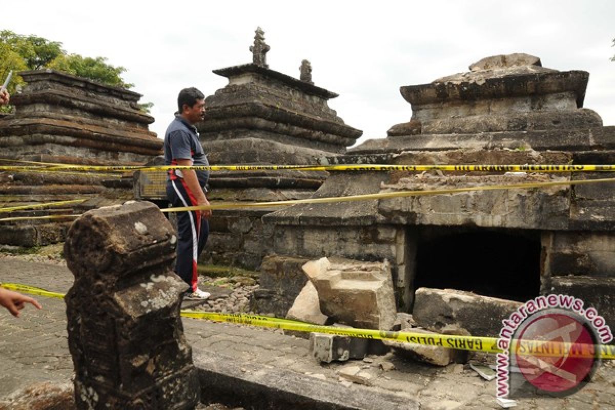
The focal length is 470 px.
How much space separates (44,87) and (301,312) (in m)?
9.96

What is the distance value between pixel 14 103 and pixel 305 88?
7.01 m

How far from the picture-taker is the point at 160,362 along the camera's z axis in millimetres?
2047

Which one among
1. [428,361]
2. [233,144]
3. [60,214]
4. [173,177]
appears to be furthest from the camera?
[60,214]

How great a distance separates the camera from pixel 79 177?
10398 millimetres

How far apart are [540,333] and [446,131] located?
2703 mm

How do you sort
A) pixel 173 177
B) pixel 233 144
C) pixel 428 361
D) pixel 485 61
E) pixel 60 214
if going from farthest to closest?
1. pixel 60 214
2. pixel 233 144
3. pixel 485 61
4. pixel 173 177
5. pixel 428 361

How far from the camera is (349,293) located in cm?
337

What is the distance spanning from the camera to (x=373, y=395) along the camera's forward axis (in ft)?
7.44

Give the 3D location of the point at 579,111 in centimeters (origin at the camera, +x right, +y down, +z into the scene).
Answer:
(275, -95, 471)

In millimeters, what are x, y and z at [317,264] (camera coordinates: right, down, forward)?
(80, 480, 3748)

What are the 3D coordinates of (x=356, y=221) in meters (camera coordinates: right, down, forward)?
(0.42, 0.14, 4.04)

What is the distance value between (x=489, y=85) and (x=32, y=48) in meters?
30.8

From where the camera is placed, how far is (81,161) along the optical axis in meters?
10.6

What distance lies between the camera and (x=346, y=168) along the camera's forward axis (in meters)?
4.36

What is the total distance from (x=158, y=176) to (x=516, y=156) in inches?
199

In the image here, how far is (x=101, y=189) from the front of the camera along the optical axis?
10742mm

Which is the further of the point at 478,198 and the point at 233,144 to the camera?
the point at 233,144

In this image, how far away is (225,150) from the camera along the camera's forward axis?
7562 mm

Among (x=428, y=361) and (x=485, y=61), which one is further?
(x=485, y=61)

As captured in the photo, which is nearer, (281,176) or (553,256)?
(553,256)

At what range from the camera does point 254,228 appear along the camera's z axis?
6.23 m

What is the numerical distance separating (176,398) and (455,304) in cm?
208
